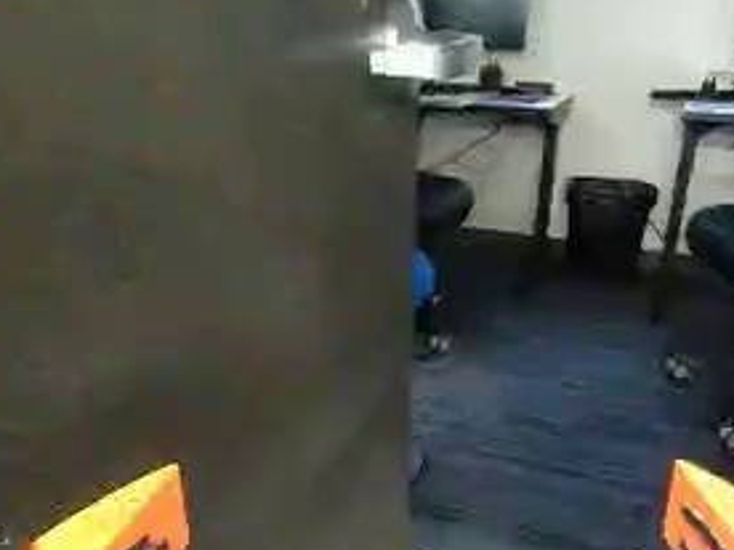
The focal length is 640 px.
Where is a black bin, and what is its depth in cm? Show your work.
Pixel: (607, 205)
Opposite edges: (570, 225), (644, 230)
Size in the image = √((644 - 570)² + (230 - 225)²) = 74 px
Actual size ≈ 31.7 cm
Depth = focal length · actual size / size in the image = 640 · 31.7 / 74 = 274.2 cm
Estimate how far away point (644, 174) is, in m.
2.850
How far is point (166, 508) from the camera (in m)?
0.177
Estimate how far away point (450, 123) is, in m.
3.096
